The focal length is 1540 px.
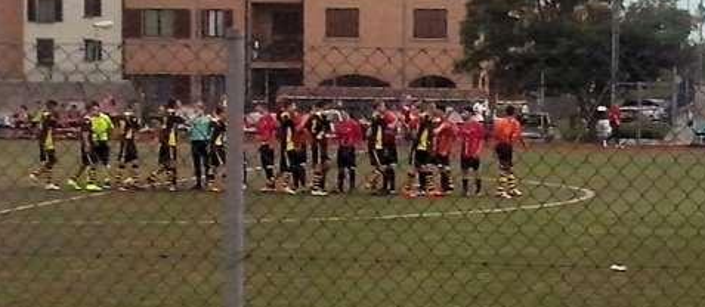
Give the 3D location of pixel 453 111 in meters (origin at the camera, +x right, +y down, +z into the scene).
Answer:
(2.00, -0.84, 30.74)

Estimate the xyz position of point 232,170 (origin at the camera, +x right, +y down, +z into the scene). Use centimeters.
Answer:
(-46, 7, 593)

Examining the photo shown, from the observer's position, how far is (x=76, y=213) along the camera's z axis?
76.6 feet

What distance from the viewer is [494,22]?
5531 cm

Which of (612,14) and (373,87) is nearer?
(373,87)

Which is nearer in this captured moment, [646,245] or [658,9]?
[646,245]

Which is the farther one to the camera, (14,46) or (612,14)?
(612,14)

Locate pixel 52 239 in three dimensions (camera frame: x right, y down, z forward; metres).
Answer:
(-3.69, 1.06, 18.86)

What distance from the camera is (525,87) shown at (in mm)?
48468

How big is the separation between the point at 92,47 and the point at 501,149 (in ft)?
69.2

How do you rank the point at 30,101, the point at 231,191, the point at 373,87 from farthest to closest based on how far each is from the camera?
the point at 373,87, the point at 30,101, the point at 231,191

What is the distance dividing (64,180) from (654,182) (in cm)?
1618

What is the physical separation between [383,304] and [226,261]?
6947 mm

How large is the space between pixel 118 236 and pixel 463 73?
3469 centimetres

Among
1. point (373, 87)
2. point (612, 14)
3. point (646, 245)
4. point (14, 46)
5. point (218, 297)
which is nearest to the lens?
point (14, 46)

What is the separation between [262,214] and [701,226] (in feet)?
21.3

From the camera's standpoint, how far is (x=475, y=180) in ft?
96.9

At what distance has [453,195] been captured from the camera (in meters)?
28.0

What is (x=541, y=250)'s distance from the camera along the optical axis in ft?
57.3

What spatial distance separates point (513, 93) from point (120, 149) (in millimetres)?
15609

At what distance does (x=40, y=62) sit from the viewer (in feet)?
34.2

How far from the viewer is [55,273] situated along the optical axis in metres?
14.7

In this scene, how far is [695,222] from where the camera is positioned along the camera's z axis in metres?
22.0
